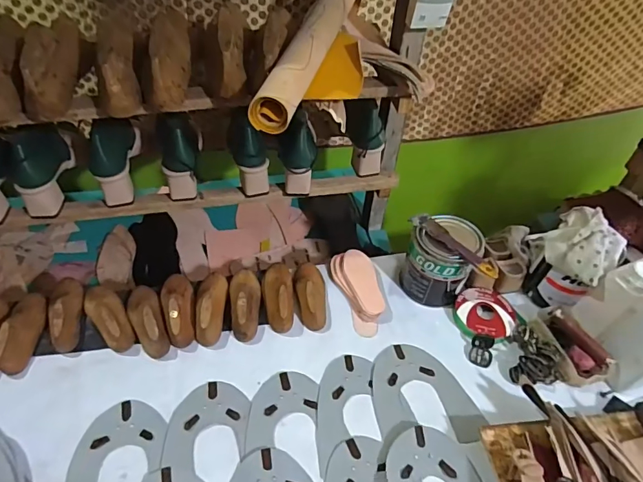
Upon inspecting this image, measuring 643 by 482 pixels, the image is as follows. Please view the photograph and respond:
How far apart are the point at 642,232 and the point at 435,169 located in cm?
57.6

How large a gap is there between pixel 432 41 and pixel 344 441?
871mm

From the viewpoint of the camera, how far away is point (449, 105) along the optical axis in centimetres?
116.0

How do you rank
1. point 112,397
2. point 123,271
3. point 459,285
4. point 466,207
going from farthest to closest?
point 466,207 > point 123,271 > point 459,285 > point 112,397

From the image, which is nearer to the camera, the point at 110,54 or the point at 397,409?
the point at 110,54

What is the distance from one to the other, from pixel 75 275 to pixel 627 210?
4.091ft

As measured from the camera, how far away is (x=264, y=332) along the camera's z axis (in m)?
0.719

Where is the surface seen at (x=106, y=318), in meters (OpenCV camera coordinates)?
(-0.330, 0.120, 0.658)

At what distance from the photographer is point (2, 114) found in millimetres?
557

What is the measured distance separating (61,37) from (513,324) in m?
0.830

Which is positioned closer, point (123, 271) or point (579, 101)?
point (123, 271)

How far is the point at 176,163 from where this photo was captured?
700 millimetres

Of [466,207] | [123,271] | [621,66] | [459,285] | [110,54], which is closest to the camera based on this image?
[110,54]

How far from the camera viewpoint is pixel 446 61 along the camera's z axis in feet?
3.479

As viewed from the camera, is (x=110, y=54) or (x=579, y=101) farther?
(x=579, y=101)

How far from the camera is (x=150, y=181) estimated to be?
1143 millimetres

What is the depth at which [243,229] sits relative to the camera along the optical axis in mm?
1074

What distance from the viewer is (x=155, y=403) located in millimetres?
624

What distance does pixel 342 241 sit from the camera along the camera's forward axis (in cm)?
102.7

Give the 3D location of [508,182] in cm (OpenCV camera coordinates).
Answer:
(58.8, -18.4, 139.8)

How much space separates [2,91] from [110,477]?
517 millimetres

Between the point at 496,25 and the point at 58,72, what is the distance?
925mm

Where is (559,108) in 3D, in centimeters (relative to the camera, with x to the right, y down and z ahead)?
(66.9, -37.2, 125.4)
